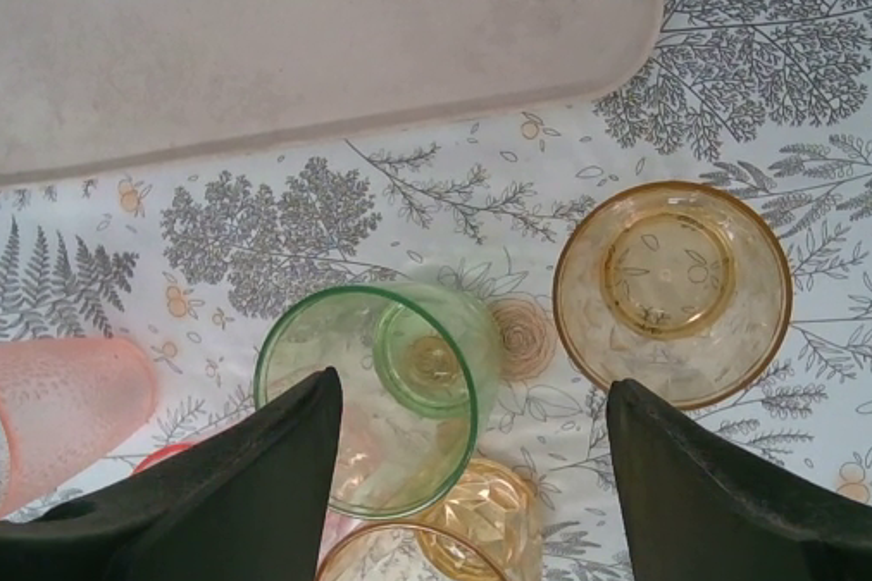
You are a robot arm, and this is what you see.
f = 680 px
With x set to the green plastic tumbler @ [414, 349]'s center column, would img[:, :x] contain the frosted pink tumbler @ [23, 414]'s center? yes
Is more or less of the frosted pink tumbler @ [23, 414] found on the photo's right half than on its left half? less
